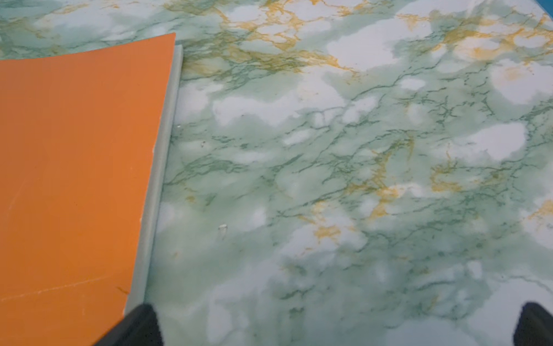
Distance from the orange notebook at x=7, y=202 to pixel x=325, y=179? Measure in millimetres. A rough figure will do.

162 millimetres

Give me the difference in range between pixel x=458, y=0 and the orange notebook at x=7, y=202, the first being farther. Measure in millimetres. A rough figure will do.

101 millimetres

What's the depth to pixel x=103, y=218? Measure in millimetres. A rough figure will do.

200 millimetres

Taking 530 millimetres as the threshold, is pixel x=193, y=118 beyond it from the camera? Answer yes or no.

no

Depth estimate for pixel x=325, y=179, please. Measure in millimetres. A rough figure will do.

210 millimetres

